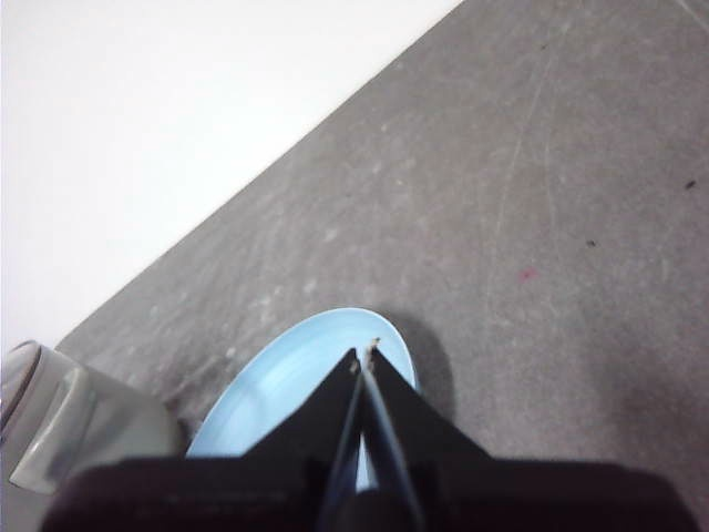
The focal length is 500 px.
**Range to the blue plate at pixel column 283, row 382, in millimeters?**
368 mm

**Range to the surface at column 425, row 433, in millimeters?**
86 mm

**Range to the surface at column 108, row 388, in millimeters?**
336 mm

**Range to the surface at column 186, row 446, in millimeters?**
397 mm

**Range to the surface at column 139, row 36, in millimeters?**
684 mm

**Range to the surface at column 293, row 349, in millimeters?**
369 mm

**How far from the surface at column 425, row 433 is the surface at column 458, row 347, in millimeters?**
202 mm

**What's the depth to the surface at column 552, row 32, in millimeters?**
439 mm

